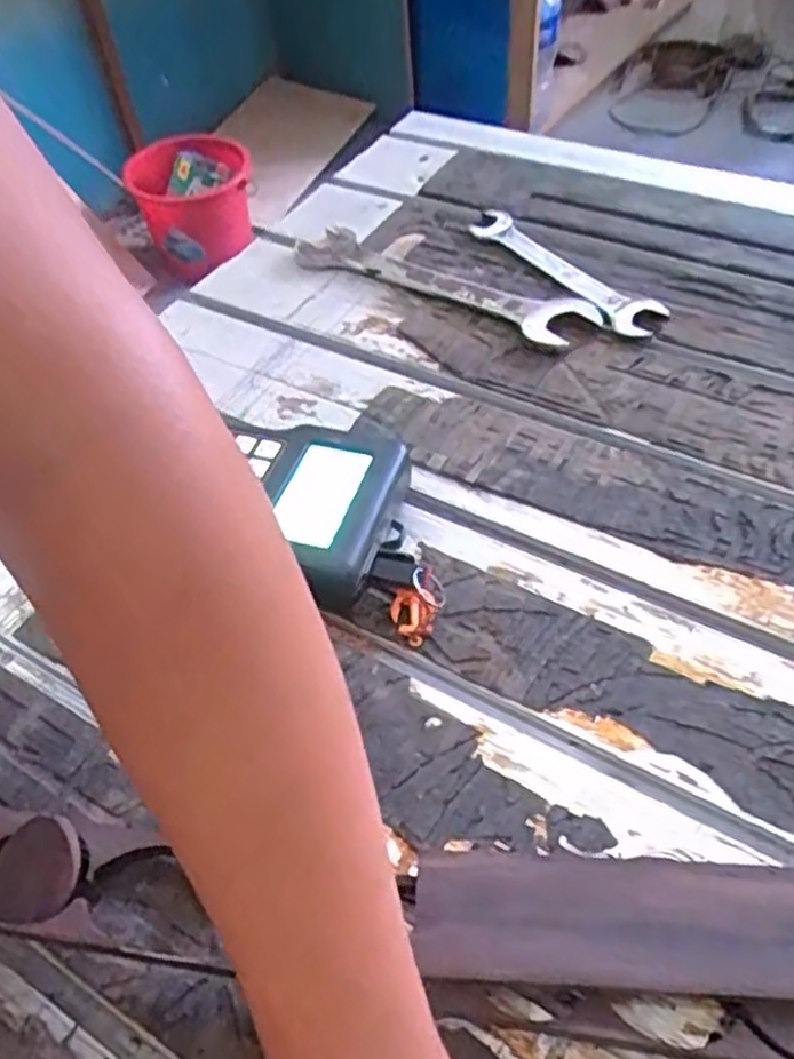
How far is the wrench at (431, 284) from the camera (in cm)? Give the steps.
Edges: (300, 239), (599, 327)
Physical size across the line of sight ≈ 23.8 cm
Size in pixels = √((599 - 300)² + (327 - 239)²) = 312 px
Focal length ≈ 830 px
Depth = focal length × physical size / size in pixels = 830 × 23.8 / 312 = 63.3 cm
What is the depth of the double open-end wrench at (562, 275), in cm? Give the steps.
Edges: (469, 226), (651, 333)
Physical size across the line of sight ≈ 16.0 cm
Size in pixels = √((651 - 469)² + (333 - 226)²) = 211 px
Depth = focal length × physical size / size in pixels = 830 × 16.0 / 211 = 62.9 cm
